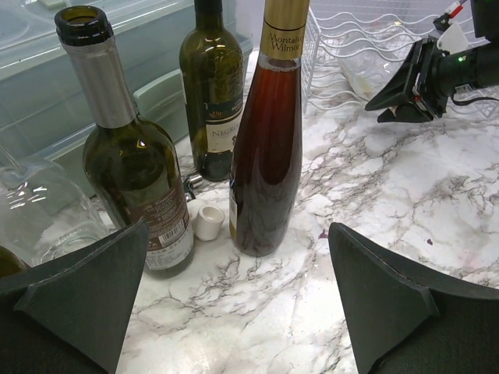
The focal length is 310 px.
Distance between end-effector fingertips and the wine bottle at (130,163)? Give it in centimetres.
12.4

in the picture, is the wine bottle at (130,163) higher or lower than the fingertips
higher

